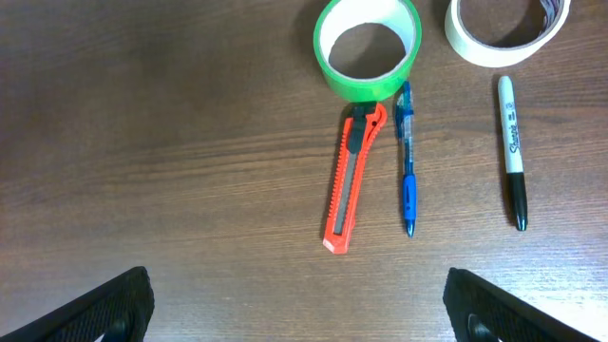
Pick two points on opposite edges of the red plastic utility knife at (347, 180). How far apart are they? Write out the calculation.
Real size ≈ 14.5 cm
Endpoints: (327, 247), (371, 102)
Size in pixels = √((371 − 327)² + (247 − 102)²) = 152 px
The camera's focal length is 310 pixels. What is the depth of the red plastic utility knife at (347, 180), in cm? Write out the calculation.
Distance = focal length × real size ÷ size in pixels = 310 × 14.5 ÷ 152 = 29.6 cm
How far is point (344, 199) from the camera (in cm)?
29.8
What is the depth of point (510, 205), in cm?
27.1
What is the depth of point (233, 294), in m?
0.321
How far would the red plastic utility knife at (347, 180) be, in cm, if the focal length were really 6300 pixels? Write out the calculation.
Distance = focal length × real size ÷ size in pixels = 6300 × 14.5 ÷ 152 = 601.0 cm
